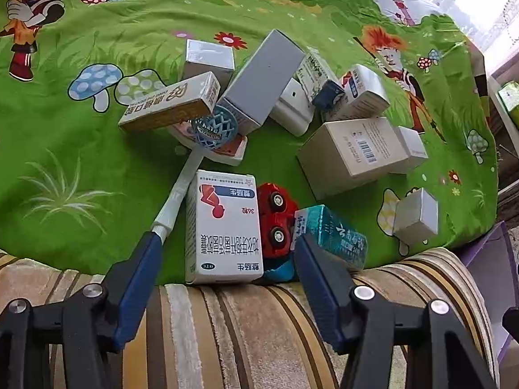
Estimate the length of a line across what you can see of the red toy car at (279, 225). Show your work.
Actual span ≈ 5.2 cm
Opposite edges: (276, 184), (282, 259)
Span in the image = √((282 − 276)² + (259 − 184)²) = 75 px
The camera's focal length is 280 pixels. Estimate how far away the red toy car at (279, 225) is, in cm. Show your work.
Depth = focal length × actual span ÷ span in the image = 280 × 5.2 ÷ 75 = 19.4 cm
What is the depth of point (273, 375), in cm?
10.0
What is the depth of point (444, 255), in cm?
21.2
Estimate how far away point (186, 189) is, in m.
0.195
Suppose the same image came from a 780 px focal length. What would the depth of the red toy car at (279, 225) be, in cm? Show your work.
Depth = focal length × actual span ÷ span in the image = 780 × 5.2 ÷ 75 = 54.1 cm
